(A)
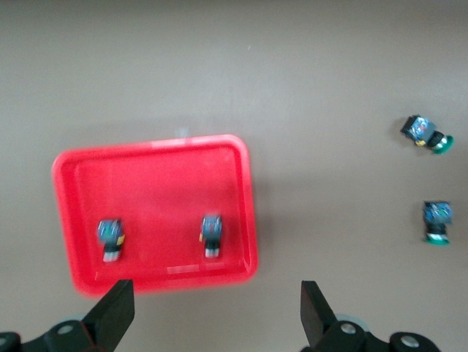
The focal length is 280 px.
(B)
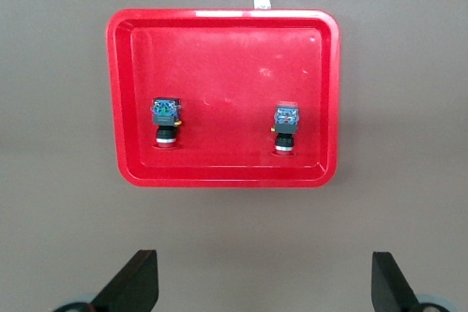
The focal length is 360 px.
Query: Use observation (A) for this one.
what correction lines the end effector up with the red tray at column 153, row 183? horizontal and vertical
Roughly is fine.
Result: 14 centimetres to the left, then 2 centimetres up.
